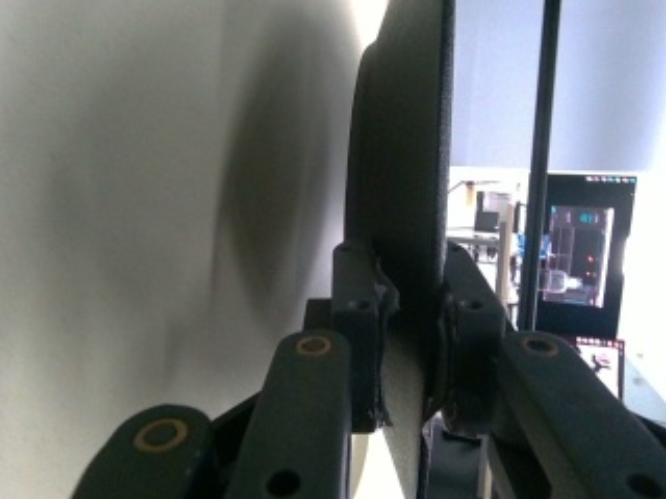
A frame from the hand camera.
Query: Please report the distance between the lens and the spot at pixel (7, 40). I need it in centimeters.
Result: 8.1
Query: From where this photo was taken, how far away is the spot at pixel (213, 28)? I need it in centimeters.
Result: 13.2
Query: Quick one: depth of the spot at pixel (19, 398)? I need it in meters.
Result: 0.088
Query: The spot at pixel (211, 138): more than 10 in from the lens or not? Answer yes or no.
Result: No.
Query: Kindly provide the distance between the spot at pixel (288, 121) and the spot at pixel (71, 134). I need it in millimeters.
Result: 89
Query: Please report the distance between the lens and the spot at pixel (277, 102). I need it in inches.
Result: 6.4
